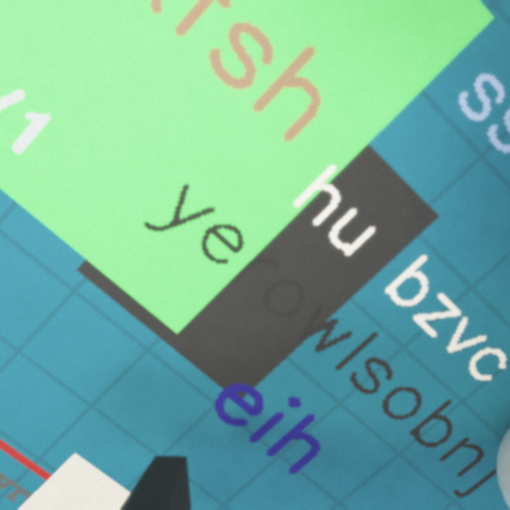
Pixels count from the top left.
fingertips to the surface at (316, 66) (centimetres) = 6.7
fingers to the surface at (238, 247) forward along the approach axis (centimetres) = 2.0
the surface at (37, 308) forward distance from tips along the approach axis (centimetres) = 1.9
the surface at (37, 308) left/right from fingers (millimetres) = left: 64
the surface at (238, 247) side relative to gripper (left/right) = left
